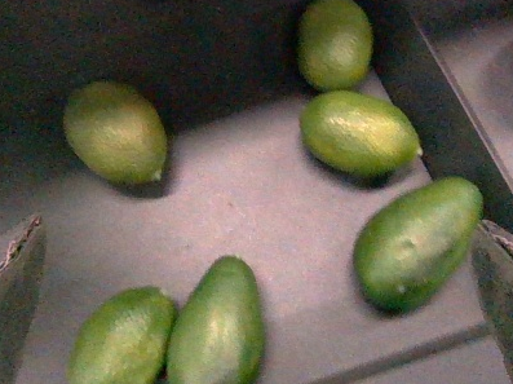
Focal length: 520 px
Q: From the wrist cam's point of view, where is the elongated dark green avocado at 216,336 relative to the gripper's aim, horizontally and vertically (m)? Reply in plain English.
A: Centering the claw on the elongated dark green avocado at 216,336 means moving it 0.007 metres left and 0.181 metres down.
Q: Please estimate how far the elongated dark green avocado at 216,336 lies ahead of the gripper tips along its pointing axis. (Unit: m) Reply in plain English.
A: Only counting the approach direction, the elongated dark green avocado at 216,336 is forward of the fingertip plane by 0.115 metres.
